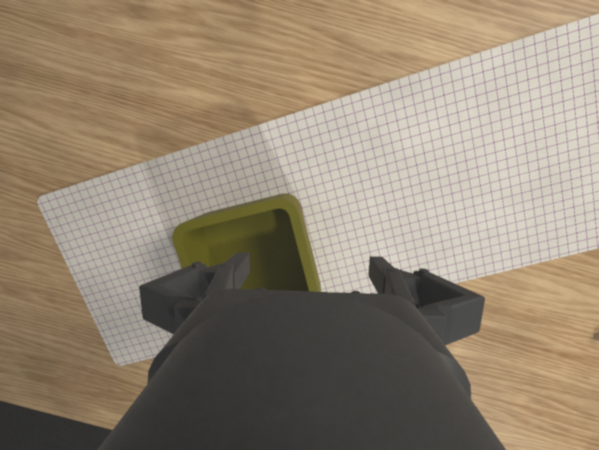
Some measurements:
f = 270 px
distance from camera to the tray @ (256, 239)	27.1cm
distance from camera to the spot at (353, 102)	24.3cm
distance from camera to the spot at (64, 132)	26.2cm
distance from camera to the spot at (283, 216)	26.4cm
distance from camera to the spot at (249, 233)	27.0cm
